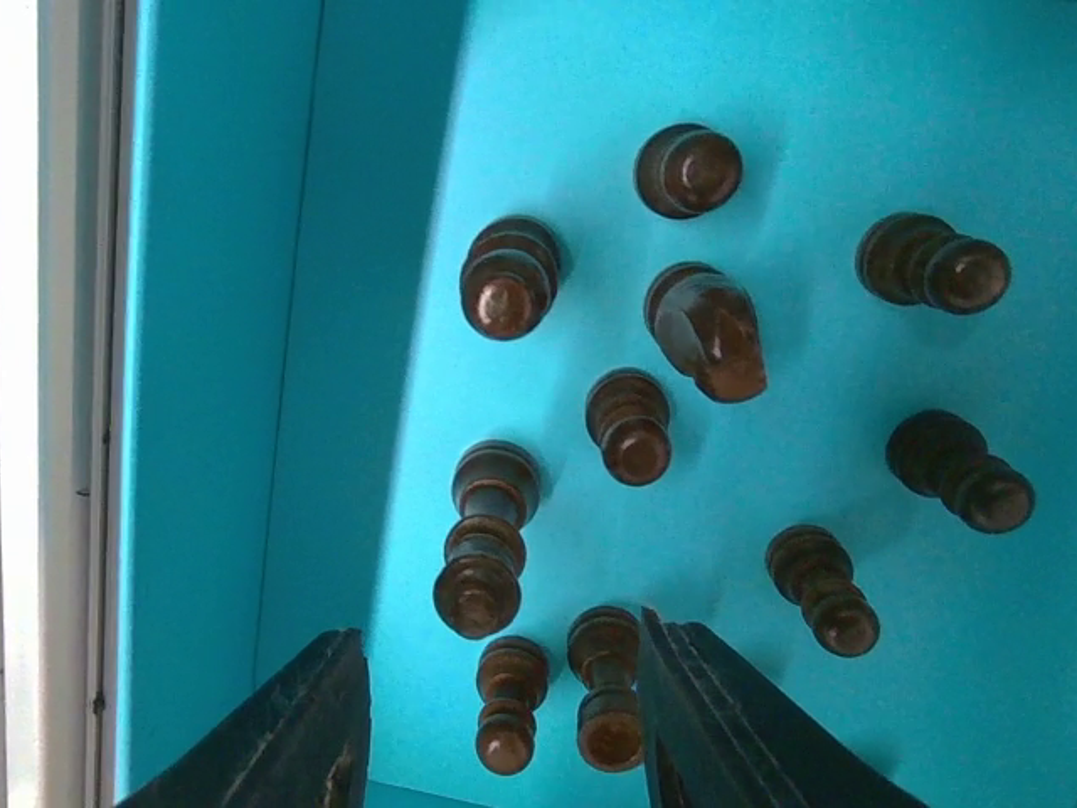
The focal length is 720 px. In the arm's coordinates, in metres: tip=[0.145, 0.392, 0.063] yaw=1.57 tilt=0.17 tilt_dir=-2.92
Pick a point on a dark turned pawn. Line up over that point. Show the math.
Dark turned pawn: pixel (943, 462)
Going straight down, the gripper lands at: (520, 626)
Offset right in the picture ≈ 0.072 m
Offset up in the picture ≈ 0.015 m
Picture right, in the arm's axes = (cos(yaw), sin(yaw)) = (cos(1.57), sin(1.57)) = (0.001, 1.000)
Picture up, in the arm's axes = (-sin(yaw), cos(yaw)) = (-1.000, 0.001)
Move = offset right × picture right + offset up × picture up = 0.072 × (0.001, 1.000) + 0.015 × (-1.000, 0.001) = (-0.015, 0.072) m
Target = tip + move = (0.145, 0.392) + (-0.015, 0.072) = (0.130, 0.464) m
Distance to move = √((-0.015)² + 0.072²) = 0.074 m
Lined up to begin with (within 0.02 m)? 0.074 ≥ 0.02, so no
